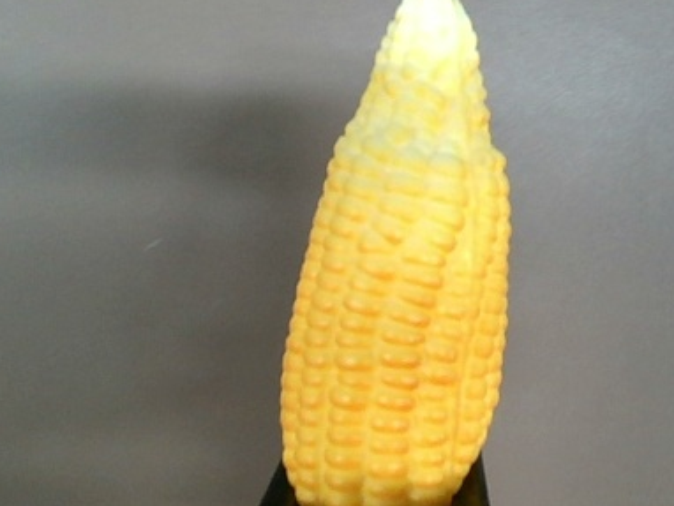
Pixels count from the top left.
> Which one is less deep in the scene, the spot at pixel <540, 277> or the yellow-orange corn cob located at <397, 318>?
the yellow-orange corn cob located at <397, 318>
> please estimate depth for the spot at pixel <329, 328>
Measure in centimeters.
12.9 cm
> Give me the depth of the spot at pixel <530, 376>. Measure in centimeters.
27.2 cm
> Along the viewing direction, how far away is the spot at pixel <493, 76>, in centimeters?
24.8 cm
